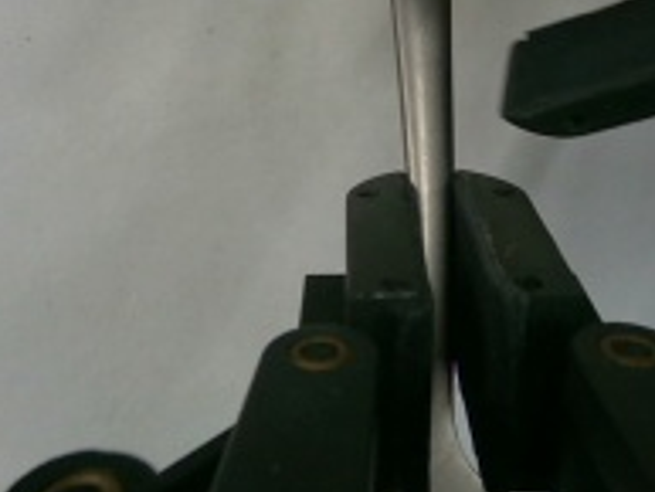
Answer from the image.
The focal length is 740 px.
[request] Which is the closer of the two, point (x=25, y=317) or the metal utensil near (x=419, y=32)?
[reply] The metal utensil near (x=419, y=32).
[request] How far away does point (x=636, y=144) sit from the point where this was shot?
[reply] Roughly 6.9 inches.
[request] Which sits in front relative to the camera, point (x=497, y=246) or point (x=188, y=425)?
[reply] Point (x=497, y=246).
[request] What's the range from the camera to point (x=120, y=286)?
[reply] Roughly 6.8 inches.
[request] Please estimate how far point (x=120, y=286) lies from the metal utensil near (x=419, y=32).
[reply] Roughly 4.3 inches.
[request] Is point (x=11, y=442) less than 2.9 inches out from the lens? Return a boolean.
[reply] False
[request] how far away is point (x=218, y=174) from the camera in this shot
[reply] Roughly 6.9 inches.
